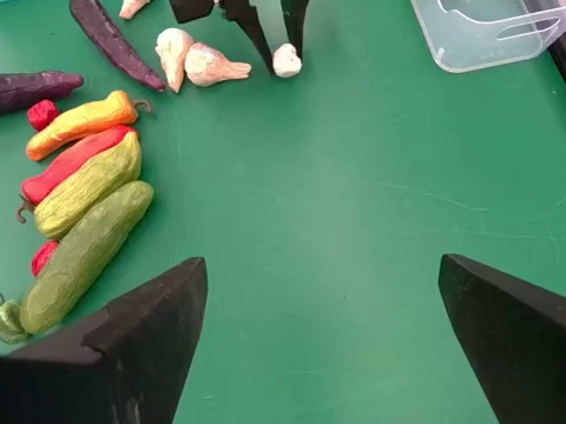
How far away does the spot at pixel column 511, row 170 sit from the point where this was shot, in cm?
About 39.1 centimeters from the camera.
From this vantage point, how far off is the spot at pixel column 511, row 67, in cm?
Close to 42.9 centimeters.
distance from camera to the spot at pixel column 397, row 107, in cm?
41.9 centimeters, roughly.
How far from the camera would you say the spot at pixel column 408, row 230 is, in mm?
Roughly 375 millimeters.
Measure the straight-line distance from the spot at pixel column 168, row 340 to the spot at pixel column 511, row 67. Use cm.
~48.7 centimeters
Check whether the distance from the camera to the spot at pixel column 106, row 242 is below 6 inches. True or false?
false
